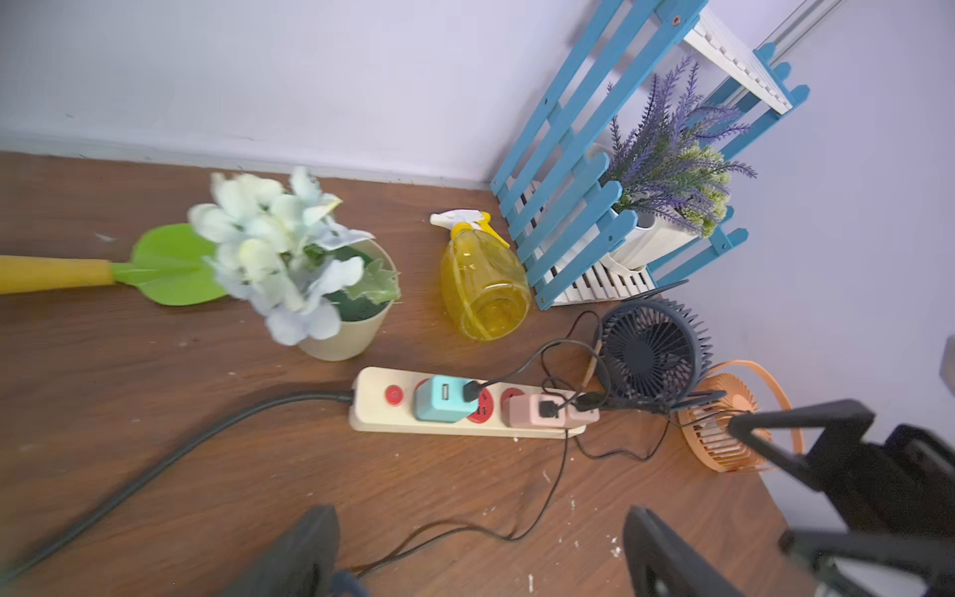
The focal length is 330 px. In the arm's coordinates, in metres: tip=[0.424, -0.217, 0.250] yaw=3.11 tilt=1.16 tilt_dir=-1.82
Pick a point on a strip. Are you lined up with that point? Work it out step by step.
Strip: pixel (372, 413)
Going straight down, the gripper lands at: (348, 553)
Gap right in the picture ~ -0.007 m, after correcting for the viewing angle (in raw pixels, the point is right of the landing spot)
Gap up in the picture ~ 0.089 m
Picture right, in the arm's axes = (cos(yaw), sin(yaw)) = (cos(3.11), sin(3.11)) = (-1.000, 0.032)
Picture up, in the arm's axes = (-sin(yaw), cos(yaw)) = (-0.032, -1.000)
Move = gap right * picture right + gap up * picture up = -0.007 * (-1.000, 0.032) + 0.089 * (-0.032, -1.000) = (0.004, -0.089) m
Target = tip + move = (0.424, -0.217) + (0.004, -0.089) = (0.428, -0.306) m
Length of the move = sqrt(0.004**2 + (-0.089)**2) = 0.089 m
Lined up (within 0.02 m)? 0.089 >= 0.02, so no
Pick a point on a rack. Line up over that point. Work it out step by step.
Rack: pixel (568, 170)
Going straight down, the gripper lands at: (348, 553)
Gap right in the picture ~ 0.156 m
Gap up in the picture ~ 0.364 m
Picture right, in the arm's axes = (cos(yaw), sin(yaw)) = (cos(3.11), sin(3.11)) = (-1.000, 0.032)
Picture up, in the arm's axes = (-sin(yaw), cos(yaw)) = (-0.032, -1.000)
Move = gap right * picture right + gap up * picture up = 0.156 * (-1.000, 0.032) + 0.364 * (-0.032, -1.000) = (-0.168, -0.359) m
Target = tip + move = (0.424, -0.217) + (-0.168, -0.359) = (0.256, -0.576) m
Length of the move = sqrt((-0.168)**2 + (-0.359)**2) = 0.396 m
Lined up before moving (within 0.02 m)? 0.396 >= 0.02, so no
